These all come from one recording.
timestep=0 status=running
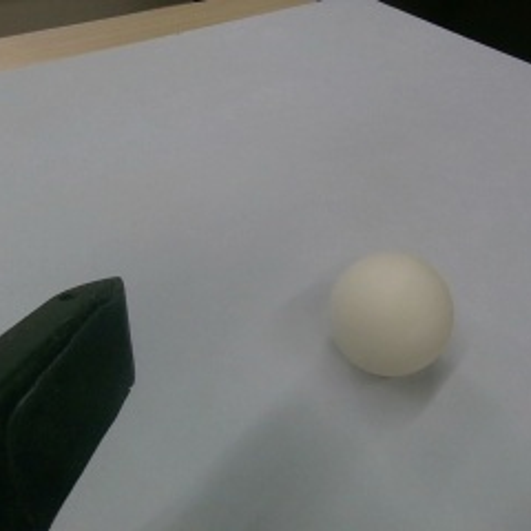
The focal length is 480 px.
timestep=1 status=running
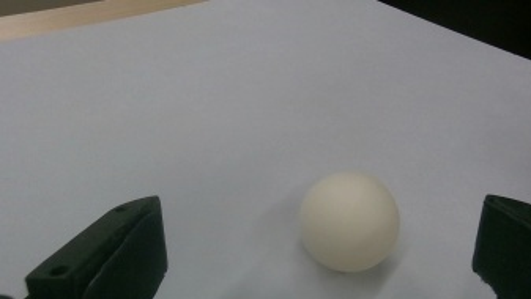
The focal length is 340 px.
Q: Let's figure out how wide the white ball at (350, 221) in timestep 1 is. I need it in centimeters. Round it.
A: 4cm
